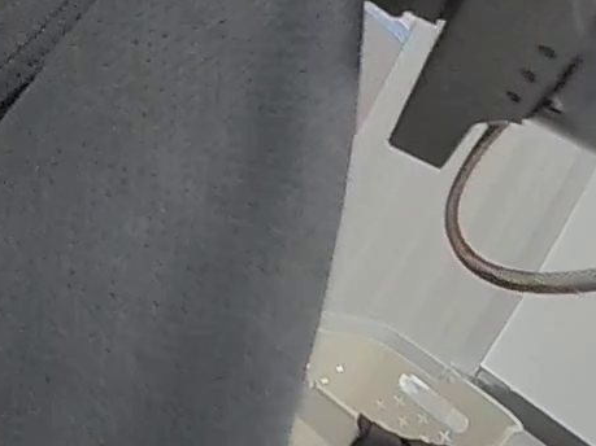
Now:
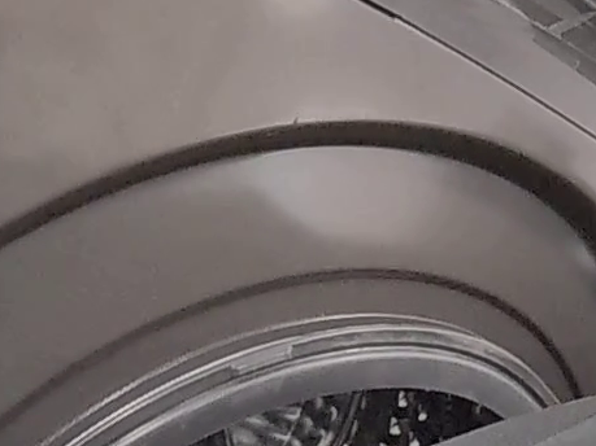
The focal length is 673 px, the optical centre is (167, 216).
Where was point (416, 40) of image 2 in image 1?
out of view
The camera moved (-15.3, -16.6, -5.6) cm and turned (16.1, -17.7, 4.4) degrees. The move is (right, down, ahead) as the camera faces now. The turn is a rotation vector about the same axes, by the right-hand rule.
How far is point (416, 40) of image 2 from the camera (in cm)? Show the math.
In image 1: out of view, so can't triangulate
Depth ~ 19.6 cm
